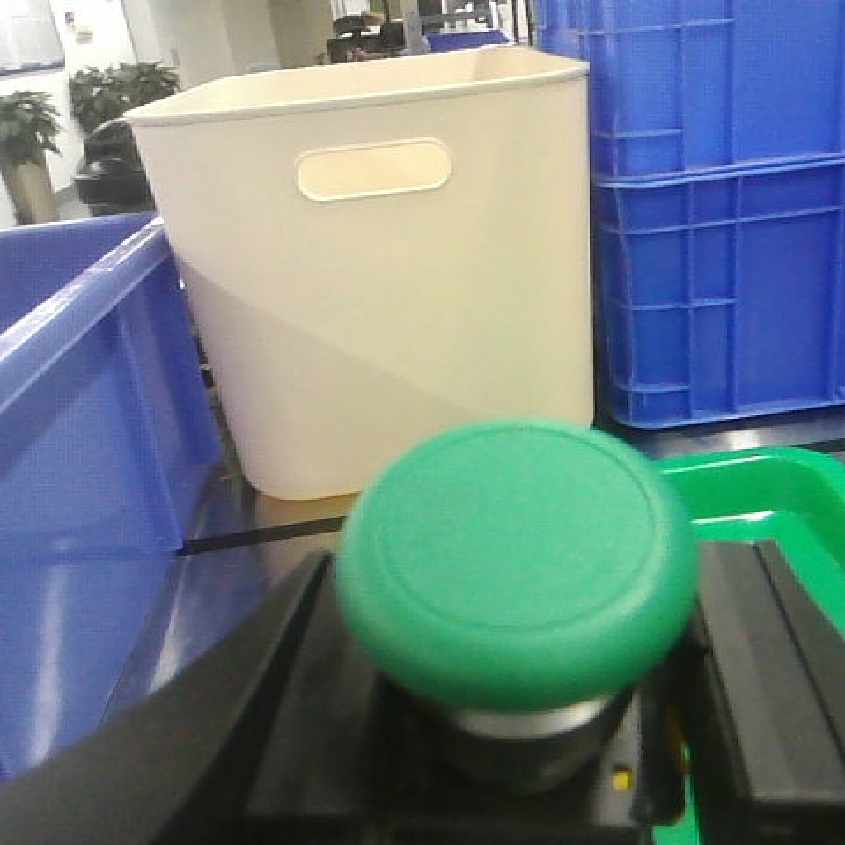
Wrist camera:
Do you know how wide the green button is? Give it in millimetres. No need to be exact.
35
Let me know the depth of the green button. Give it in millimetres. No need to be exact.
83
